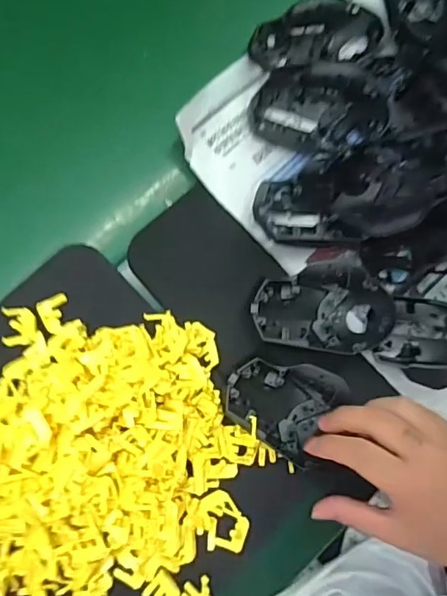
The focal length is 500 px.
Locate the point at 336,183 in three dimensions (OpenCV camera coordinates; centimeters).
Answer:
(9.5, -9.7, 43.1)

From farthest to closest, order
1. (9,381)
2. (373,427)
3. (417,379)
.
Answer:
(417,379) → (9,381) → (373,427)

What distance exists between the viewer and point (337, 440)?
0.360m

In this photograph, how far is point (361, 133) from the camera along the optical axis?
1.514 feet

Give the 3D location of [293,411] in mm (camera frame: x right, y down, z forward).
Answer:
(59, 96, 428)

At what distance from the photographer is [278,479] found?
44.1 centimetres

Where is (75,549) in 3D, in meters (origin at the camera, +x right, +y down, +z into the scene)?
(-0.112, 0.190, 0.375)

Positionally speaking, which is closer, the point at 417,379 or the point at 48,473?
the point at 48,473

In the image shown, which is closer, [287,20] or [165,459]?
[165,459]

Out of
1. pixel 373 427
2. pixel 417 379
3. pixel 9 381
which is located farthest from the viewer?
pixel 417 379

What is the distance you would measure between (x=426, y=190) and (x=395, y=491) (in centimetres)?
22.5

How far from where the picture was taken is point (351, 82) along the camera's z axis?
42.6cm

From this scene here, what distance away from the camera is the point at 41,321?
400 millimetres

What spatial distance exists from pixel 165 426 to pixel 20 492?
114 mm

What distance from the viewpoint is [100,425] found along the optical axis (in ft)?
1.231

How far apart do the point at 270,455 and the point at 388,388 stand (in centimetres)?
12.2

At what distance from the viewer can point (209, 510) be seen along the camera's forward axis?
410mm

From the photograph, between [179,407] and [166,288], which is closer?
[179,407]

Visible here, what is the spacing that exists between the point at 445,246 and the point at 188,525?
30.7 centimetres

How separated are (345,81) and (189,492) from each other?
0.365 meters

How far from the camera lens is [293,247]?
0.454 m

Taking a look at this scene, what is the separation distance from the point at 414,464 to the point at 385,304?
0.138 meters

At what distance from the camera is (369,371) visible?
455mm
